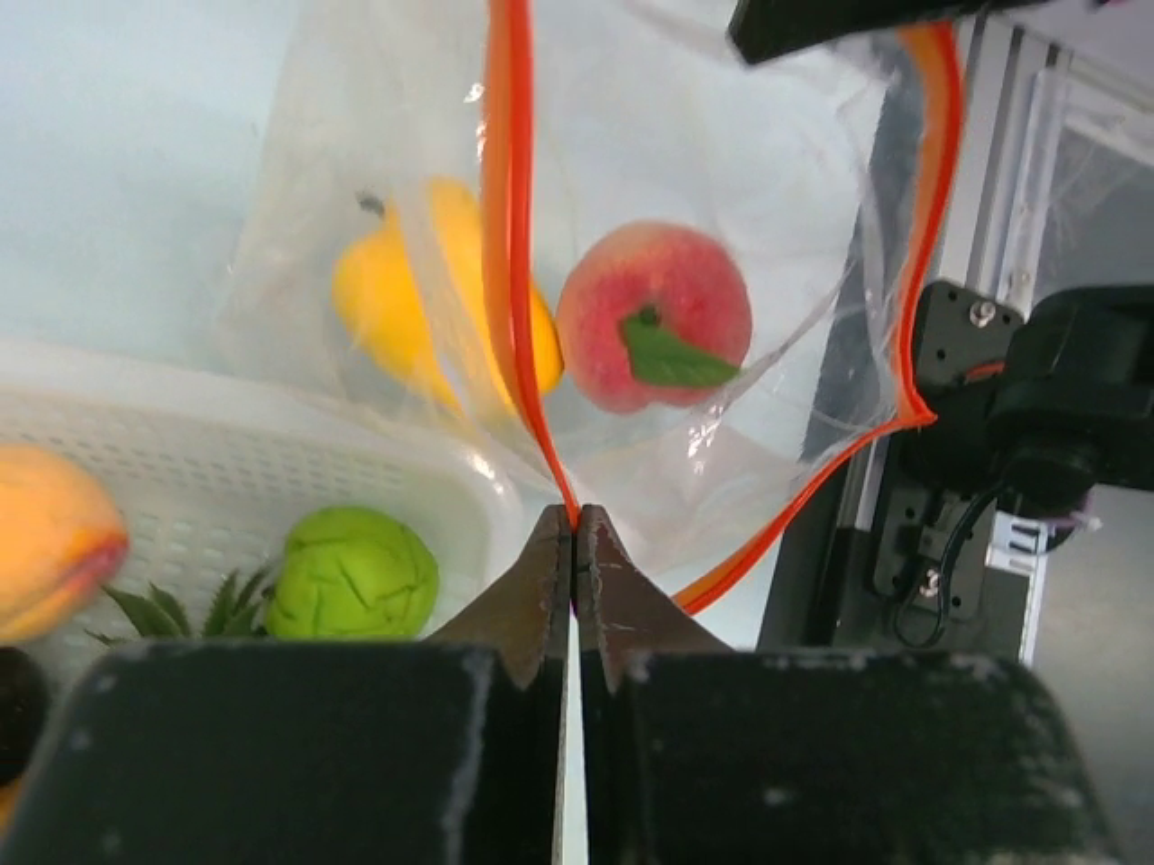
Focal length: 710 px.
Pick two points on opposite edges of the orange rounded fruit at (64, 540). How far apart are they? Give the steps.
Physical size ≈ 6.2 cm
Endpoints: (64, 460), (64, 619)
Size in the image = 619 - 460 = 159 px
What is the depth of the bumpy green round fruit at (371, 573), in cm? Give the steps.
Physical size ≈ 6.3 cm
Endpoints: (277, 572), (438, 575)
Size in the image = √((438 - 277)² + (575 - 572)²) = 161 px
Distance from the camera = focal length × physical size / size in the image = 710 × 6.3 / 161 = 27.8 cm
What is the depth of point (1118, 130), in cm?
49.6
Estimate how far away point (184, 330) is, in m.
0.342
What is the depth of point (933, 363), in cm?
41.9
